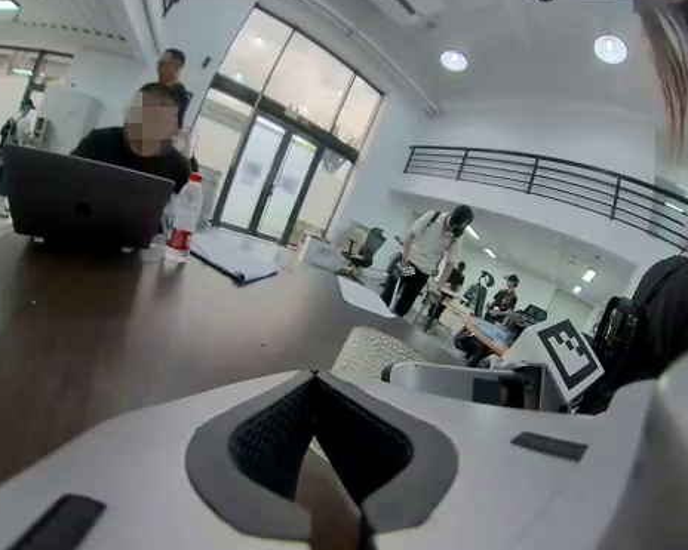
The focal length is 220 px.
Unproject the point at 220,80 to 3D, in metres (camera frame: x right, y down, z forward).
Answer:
(-1.964, -3.250, 2.609)

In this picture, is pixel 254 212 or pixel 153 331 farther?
pixel 254 212

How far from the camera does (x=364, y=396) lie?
3.33 inches

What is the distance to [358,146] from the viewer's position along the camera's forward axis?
450.4cm

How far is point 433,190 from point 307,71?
11.545ft

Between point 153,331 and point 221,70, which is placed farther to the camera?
point 221,70

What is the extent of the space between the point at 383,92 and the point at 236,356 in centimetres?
583.1

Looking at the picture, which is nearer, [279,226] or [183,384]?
[183,384]

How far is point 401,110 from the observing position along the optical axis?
14.464 feet

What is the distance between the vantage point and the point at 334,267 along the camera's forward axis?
438.4 centimetres

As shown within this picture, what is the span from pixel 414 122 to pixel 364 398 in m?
6.145

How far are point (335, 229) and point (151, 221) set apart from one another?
445.4cm

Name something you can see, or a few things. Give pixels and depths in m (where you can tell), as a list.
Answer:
- bottle [183,214]: 0.429 m
- cup [372,352]
- laptop [83,197]

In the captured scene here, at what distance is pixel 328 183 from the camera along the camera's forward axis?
4.517m

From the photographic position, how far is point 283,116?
3.496 metres

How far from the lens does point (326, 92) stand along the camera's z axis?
3707 millimetres

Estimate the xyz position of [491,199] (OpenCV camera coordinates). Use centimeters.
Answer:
(275.2, -134.4, 371.7)

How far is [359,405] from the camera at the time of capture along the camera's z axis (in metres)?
0.078
